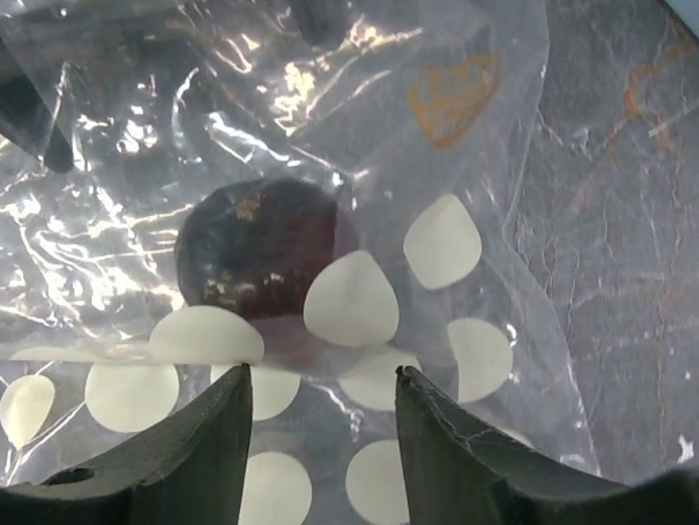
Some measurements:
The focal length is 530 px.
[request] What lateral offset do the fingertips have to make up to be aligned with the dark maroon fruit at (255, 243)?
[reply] left: 1.7cm
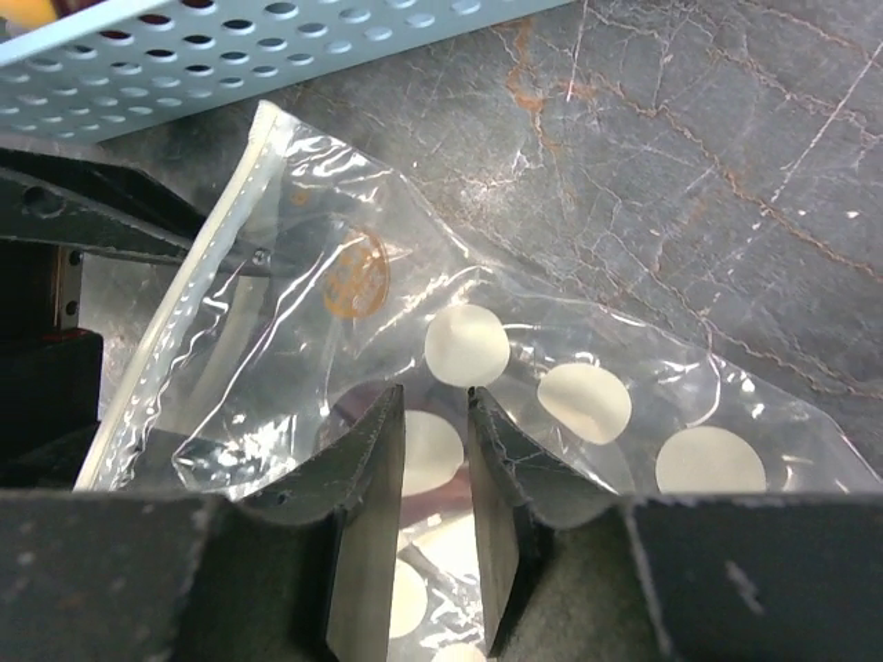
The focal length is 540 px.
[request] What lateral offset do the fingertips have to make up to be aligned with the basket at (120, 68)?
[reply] left: 10.0cm
